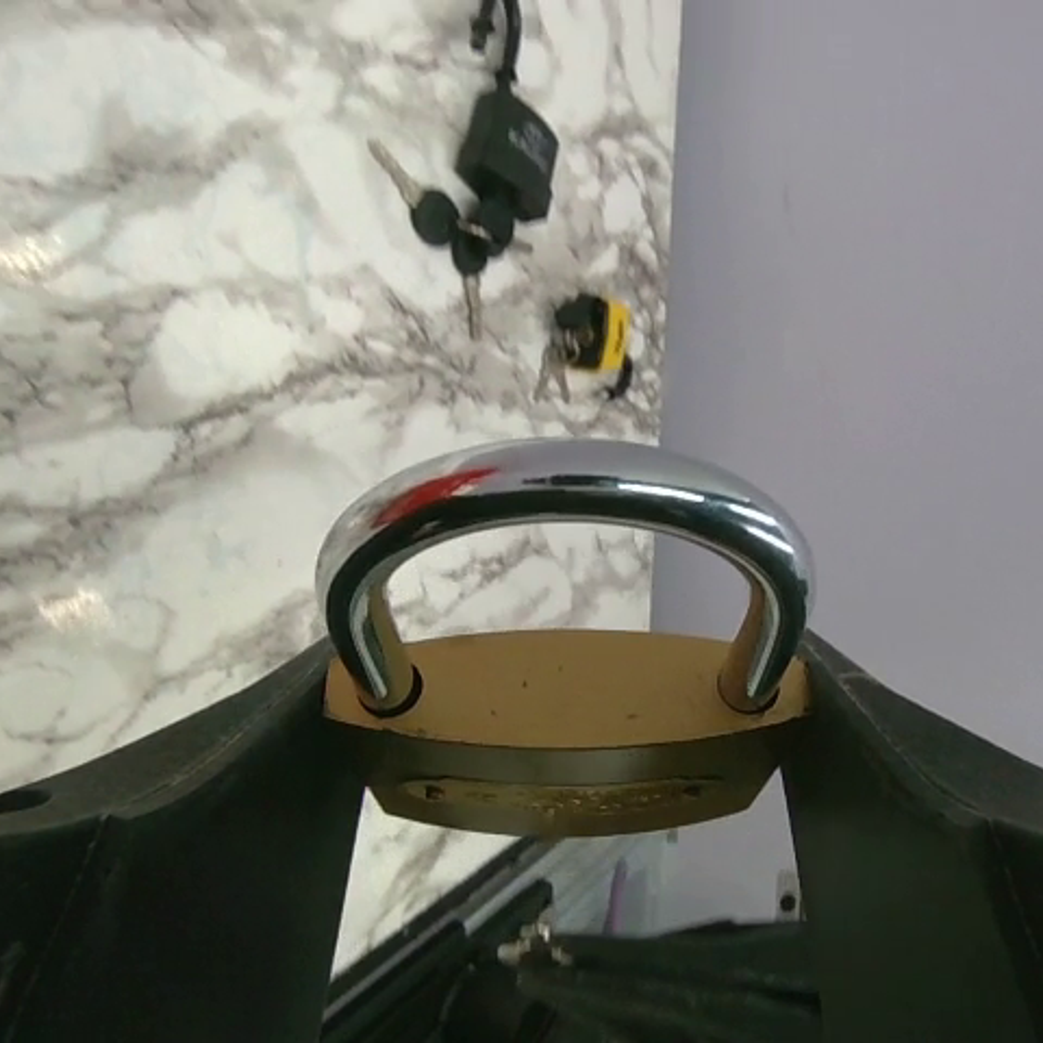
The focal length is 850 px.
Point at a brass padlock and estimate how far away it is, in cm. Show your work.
Location: (524, 733)
Edge pixels: (331, 637), (800, 637)
Span in the image = 800 - 331 = 469 px
Physical span ≈ 5.6 cm
Depth = focal length · physical span / span in the image = 850 · 5.6 / 469 = 10.1 cm
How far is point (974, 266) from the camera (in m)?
0.593
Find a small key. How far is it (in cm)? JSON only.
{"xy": [431, 207], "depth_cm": 42.7}
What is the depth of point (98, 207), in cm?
29.7
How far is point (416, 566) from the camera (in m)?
0.465
